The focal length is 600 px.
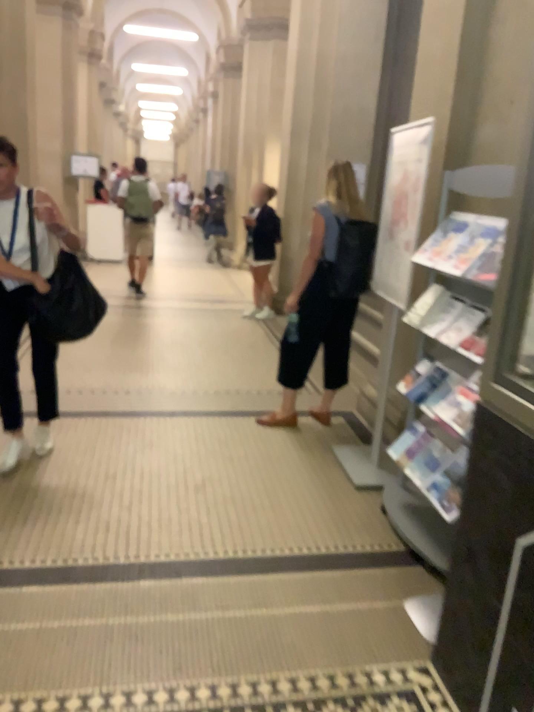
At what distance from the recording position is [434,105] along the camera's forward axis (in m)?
3.40

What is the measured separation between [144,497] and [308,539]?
0.81m

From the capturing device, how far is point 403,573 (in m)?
2.44

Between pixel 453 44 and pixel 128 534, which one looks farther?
pixel 453 44

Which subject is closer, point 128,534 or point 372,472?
point 128,534

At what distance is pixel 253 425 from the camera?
3848 mm

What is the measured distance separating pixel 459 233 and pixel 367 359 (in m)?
2.21

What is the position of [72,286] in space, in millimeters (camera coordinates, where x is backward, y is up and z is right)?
(-2957, 303, -950)

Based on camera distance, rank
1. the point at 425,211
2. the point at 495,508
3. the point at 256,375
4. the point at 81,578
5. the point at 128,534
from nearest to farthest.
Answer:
the point at 495,508 → the point at 81,578 → the point at 128,534 → the point at 425,211 → the point at 256,375

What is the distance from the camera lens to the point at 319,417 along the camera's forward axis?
3.97 m

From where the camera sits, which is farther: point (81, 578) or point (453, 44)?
point (453, 44)

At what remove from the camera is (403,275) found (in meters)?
2.90

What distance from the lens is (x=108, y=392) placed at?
4.25 metres

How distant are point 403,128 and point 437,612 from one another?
86.7 inches

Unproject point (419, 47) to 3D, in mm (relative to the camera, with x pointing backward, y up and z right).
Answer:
(-3525, 1760, 901)

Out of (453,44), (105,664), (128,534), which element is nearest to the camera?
(105,664)

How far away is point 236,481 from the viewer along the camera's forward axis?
122 inches

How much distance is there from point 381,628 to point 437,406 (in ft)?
2.71

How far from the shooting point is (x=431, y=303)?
2621mm

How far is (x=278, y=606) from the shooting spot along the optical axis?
7.15 feet

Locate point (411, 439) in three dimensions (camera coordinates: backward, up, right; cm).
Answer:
(-278, -42, 67)

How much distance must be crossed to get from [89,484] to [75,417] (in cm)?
90

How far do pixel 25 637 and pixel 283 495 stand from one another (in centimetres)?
137
